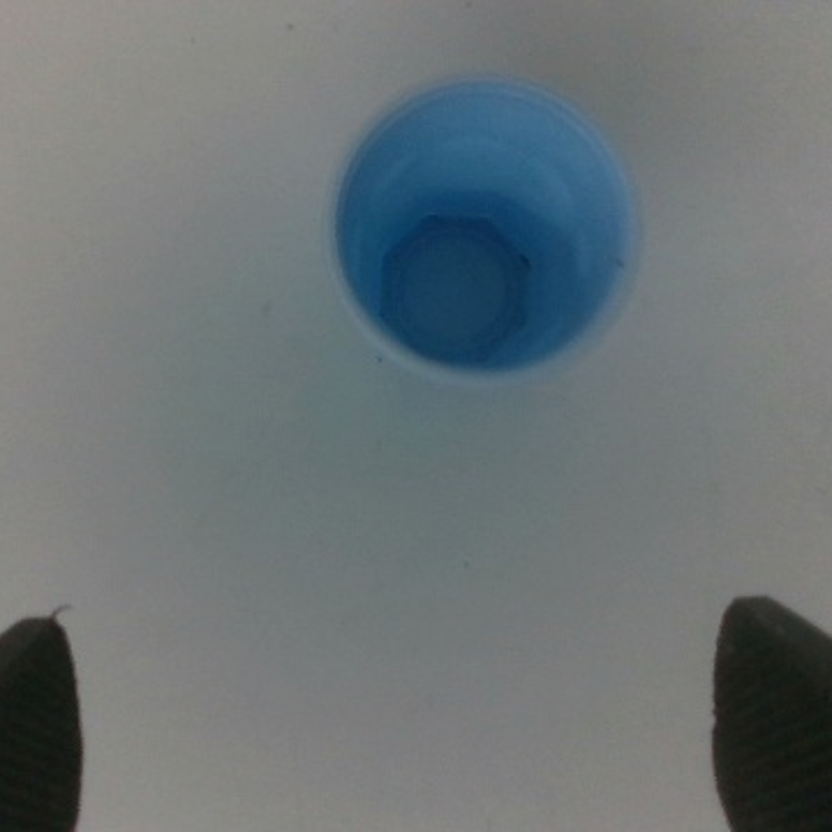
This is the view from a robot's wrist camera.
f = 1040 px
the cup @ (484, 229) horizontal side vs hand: right
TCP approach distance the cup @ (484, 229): 21.0 centimetres
